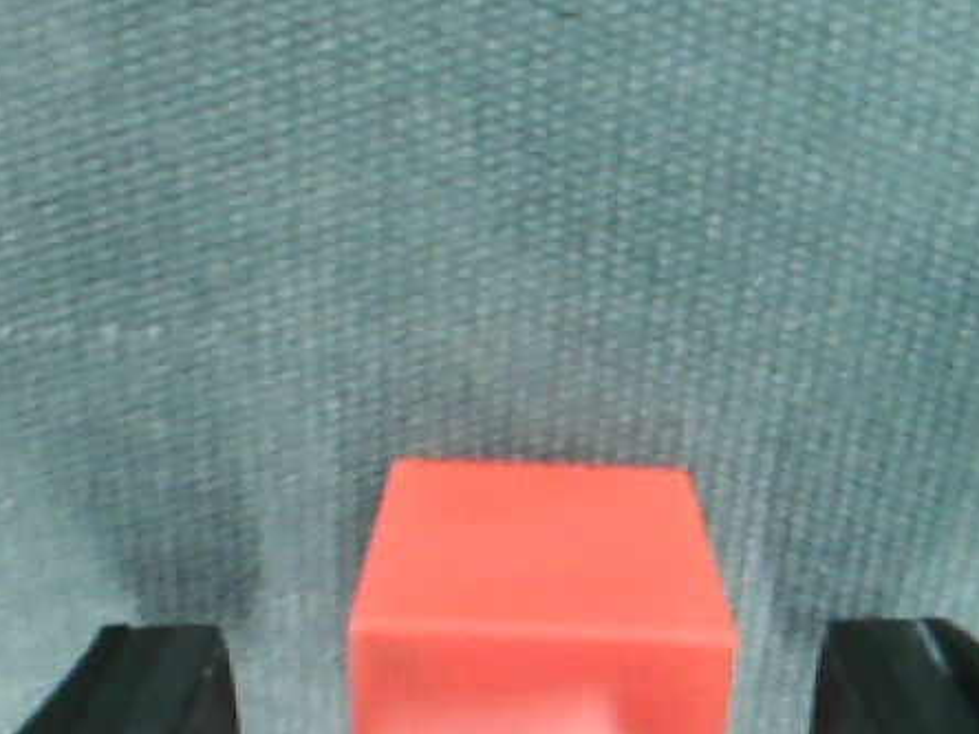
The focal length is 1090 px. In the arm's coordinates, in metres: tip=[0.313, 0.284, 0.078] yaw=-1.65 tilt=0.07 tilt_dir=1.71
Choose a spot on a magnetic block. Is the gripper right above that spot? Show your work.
Magnetic block: pixel (543, 635)
Spot straight below the gripper: (511, 672)
Offset right in the picture: about 0.003 m
Offset up in the picture: about 0.020 m
Picture right, in the arm's axes = (cos(yaw), sin(yaw)) = (cos(-1.65), sin(-1.65)) = (-0.079, -0.997)
Picture up, in the arm's axes = (-sin(yaw), cos(yaw)) = (0.997, -0.079)
Move = offset right * picture right + offset up * picture up = 0.003 * (-0.079, -0.997) + 0.020 * (0.997, -0.079) = (0.020, -0.005) m
Goal = tip + move = (0.313, 0.284) + (0.020, -0.005) = (0.333, 0.279) m
Length of the move = sqrt(0.020^2 + (-0.005)^2) = 0.021 m
Lined up (within 0.02 m)? 0.021 >= 0.02, so no
